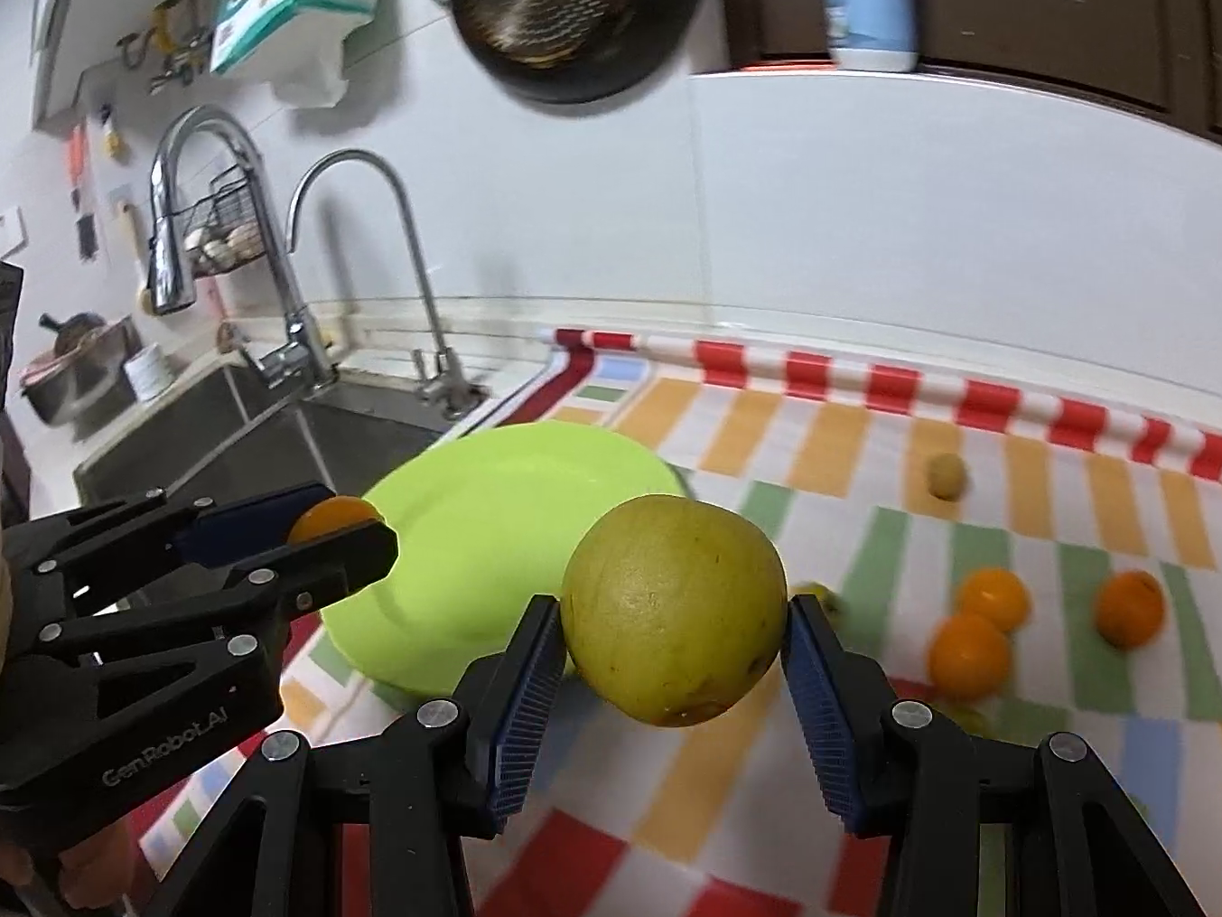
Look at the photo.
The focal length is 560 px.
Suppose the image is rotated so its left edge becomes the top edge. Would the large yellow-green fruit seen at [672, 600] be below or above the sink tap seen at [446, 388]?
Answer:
below
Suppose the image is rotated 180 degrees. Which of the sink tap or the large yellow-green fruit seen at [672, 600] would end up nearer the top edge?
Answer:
the large yellow-green fruit
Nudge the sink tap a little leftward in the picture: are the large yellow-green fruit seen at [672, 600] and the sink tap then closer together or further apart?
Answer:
further apart
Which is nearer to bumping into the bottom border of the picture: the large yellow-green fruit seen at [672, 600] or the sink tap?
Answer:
the large yellow-green fruit
